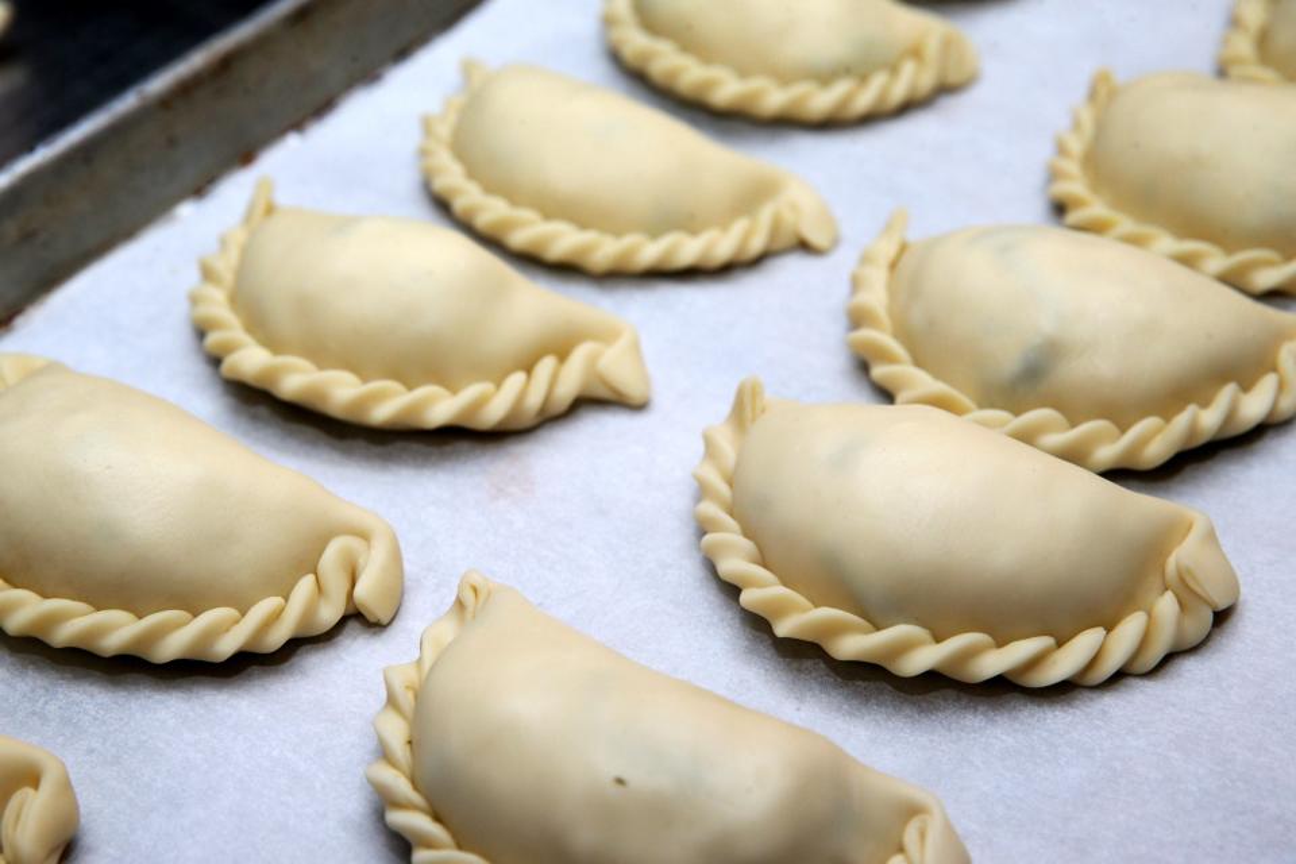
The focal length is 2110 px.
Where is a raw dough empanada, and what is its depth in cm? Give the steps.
Pixel: (949, 546)
Endpoints: (698, 481), (1233, 602)
Span in the image = √((1233 − 698)² + (602 − 481)²) = 549 px
Physical span ≈ 12.3 cm
Distance from the camera = focal length × physical span / span in the image = 2110 × 12.3 / 549 = 47.3 cm
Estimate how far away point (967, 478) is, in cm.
47.0
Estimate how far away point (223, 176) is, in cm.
59.9
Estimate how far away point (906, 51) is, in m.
0.62
